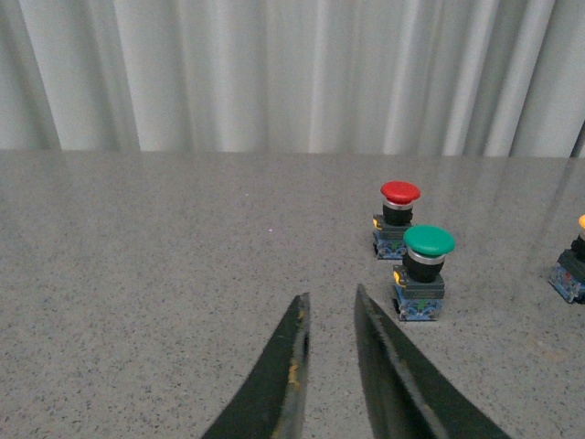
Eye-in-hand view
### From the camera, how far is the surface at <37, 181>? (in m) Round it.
0.55 m

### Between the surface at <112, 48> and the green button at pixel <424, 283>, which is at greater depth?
The surface at <112, 48>

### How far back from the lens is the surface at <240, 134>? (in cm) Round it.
67 cm

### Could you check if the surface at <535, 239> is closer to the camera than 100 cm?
Yes

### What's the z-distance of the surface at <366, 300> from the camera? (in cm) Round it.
9 cm

